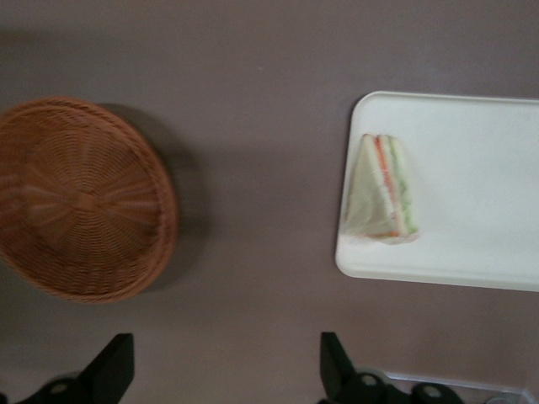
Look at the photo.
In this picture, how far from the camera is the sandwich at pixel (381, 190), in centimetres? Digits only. 41.8
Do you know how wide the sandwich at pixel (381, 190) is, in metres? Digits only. 0.079
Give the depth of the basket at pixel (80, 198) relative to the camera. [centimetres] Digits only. 48.3
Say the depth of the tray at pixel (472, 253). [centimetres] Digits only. 48.1
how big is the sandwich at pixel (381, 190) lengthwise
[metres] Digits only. 0.141
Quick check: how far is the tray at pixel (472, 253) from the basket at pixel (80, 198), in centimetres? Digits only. 58.7
